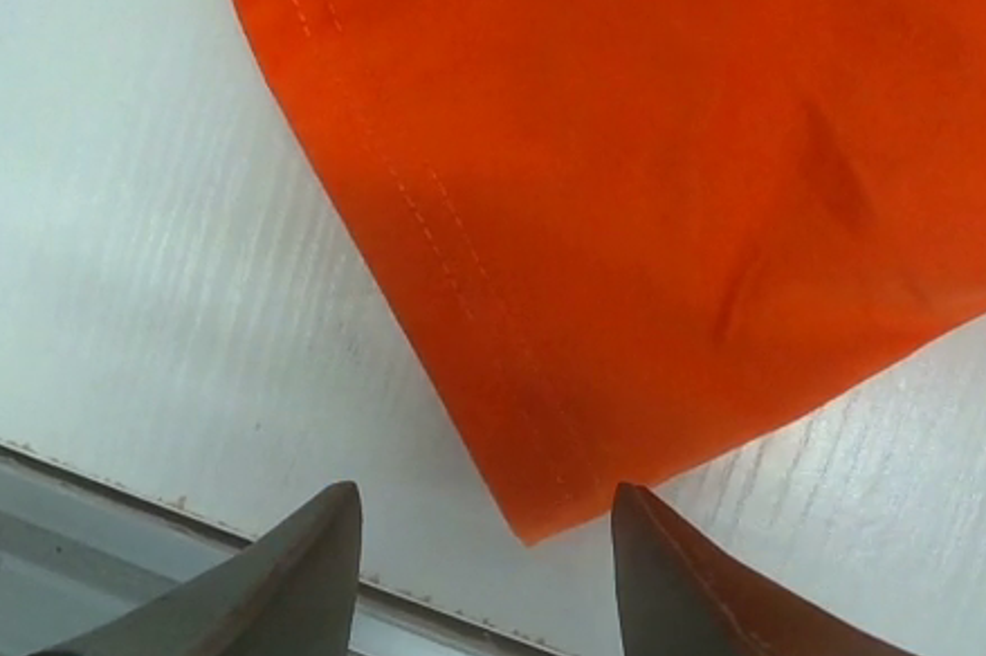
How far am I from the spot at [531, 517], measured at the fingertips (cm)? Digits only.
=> 3
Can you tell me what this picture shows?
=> A close view of a bright orange piece of fabric with stitched lines near one edge, lying on a pale, faintly grained surface, with two dark gripper fingers reaching in from the bottom.
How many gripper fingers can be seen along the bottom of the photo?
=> Two gripper fingers.
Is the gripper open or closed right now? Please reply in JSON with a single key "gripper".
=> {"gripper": "open"}
